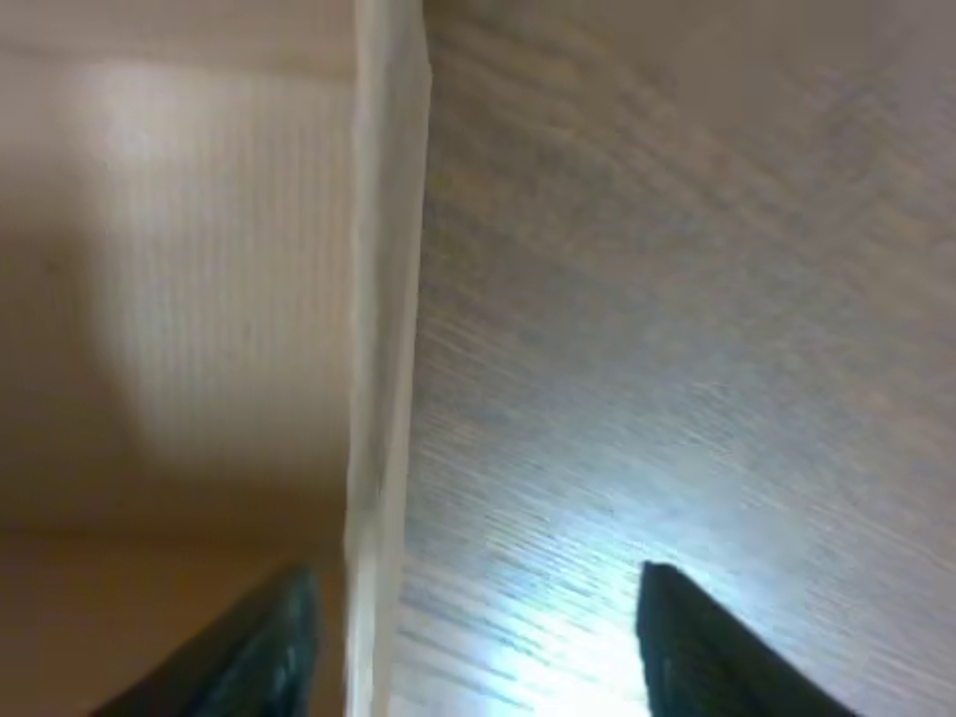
**200 millimetres forward along the gripper axis — would that still leave it short of the cardboard container seen at (x=138, y=160)? Yes or no?**
No.

**For this frame, decide whether the end effector is aligned with the cardboard container seen at (x=138, y=160) to within 46 millimetres. Yes or no?**
No.

